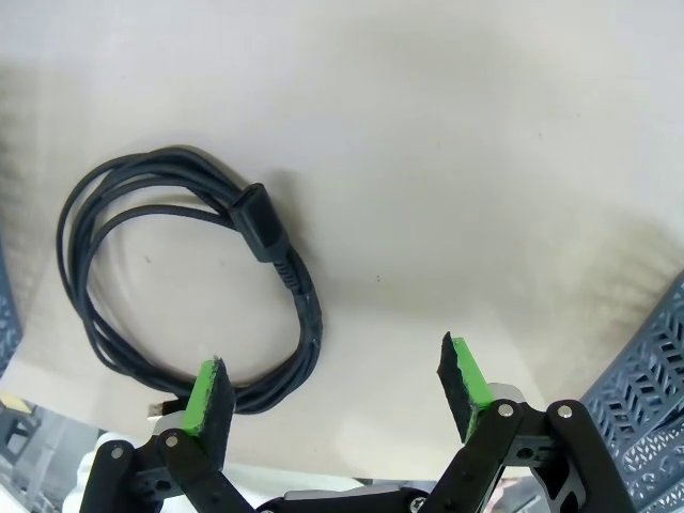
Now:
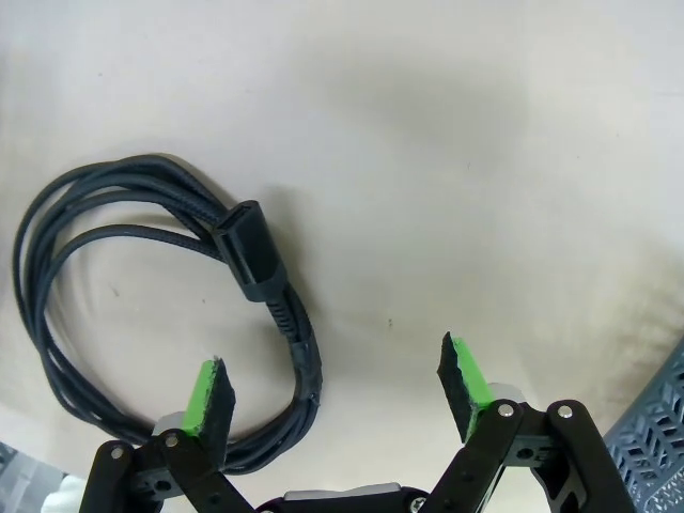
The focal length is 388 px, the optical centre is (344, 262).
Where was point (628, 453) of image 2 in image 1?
[609, 407]
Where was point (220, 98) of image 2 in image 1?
[229, 100]
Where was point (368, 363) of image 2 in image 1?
[361, 313]
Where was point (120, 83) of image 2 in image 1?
[144, 90]
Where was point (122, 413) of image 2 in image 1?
[153, 365]
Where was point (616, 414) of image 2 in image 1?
[597, 369]
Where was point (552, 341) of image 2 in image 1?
[525, 296]
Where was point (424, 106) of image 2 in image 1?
[399, 99]
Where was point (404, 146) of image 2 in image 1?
[383, 133]
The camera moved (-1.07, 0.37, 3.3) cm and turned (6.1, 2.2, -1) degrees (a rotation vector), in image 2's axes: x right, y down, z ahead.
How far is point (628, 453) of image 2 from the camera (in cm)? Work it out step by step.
Match in image 1: (609, 407)
Lens distortion: too large to triangulate
Depth by eye ≈ 21.2 cm
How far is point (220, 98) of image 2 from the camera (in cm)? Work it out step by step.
Match in image 1: (229, 100)
Lens distortion: too large to triangulate
Depth by eye ≈ 12.5 cm
